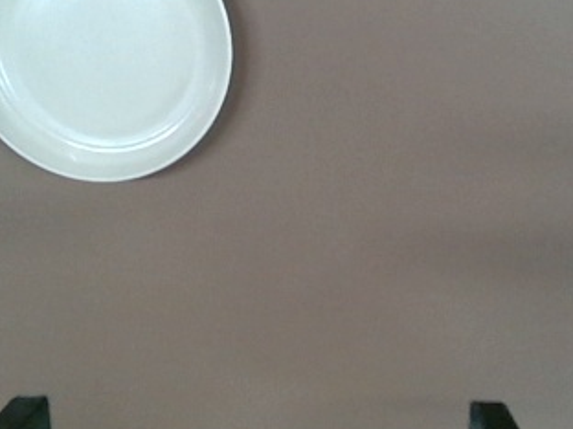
> Not the pixel distance, the real one: how far is the spot at (241, 116) from the spot at (283, 4)? Tell me briefly.
roughly 9.0 cm
> The spot at (281, 19) and the spot at (41, 323): how much farther off is the second one? Tell me briefly.
9.8 cm farther.
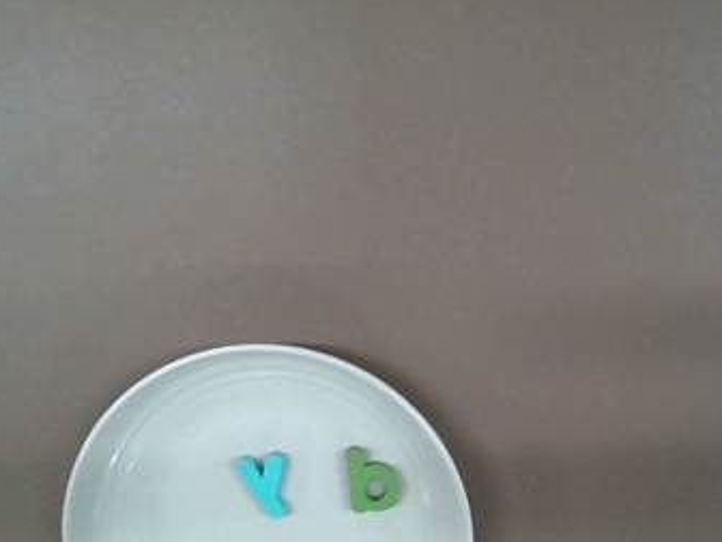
> Not the pixel distance, the real one: how far is the spot at (151, 69) from the spot at (437, 534)? Tell me briefly.
roughly 26.1 cm
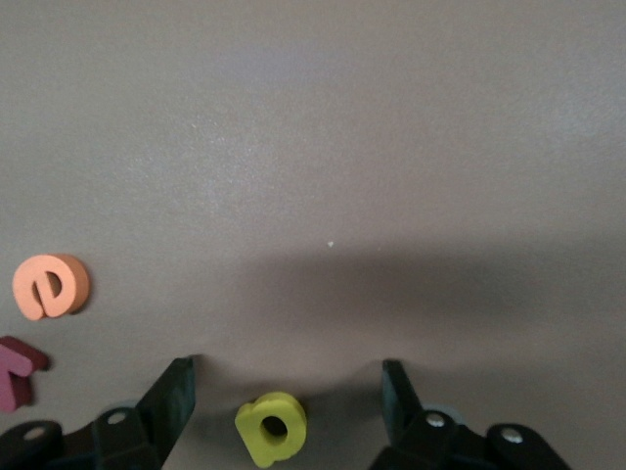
> Not the pixel distance, the real one: how far is the spot at (43, 264) from the spot at (460, 281)? Tell me briefly.
roughly 16.3 cm
